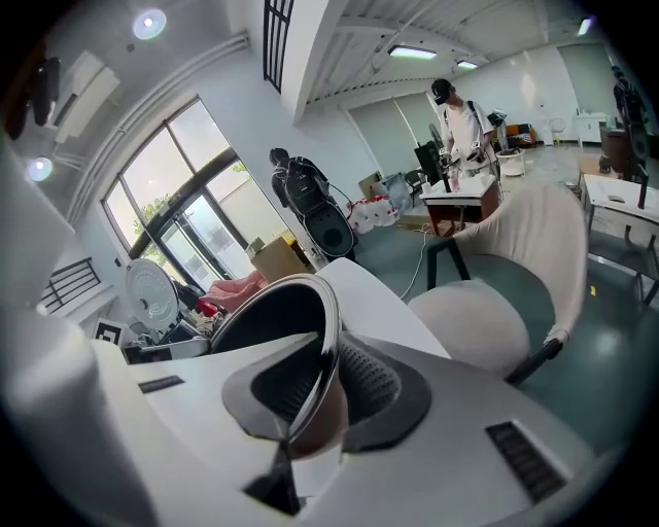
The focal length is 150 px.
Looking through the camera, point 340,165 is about two hundred eighty-six centimetres away.
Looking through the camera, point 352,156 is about two hundred eighty-eight centimetres away.
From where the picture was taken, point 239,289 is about two hundred one centimetres away.
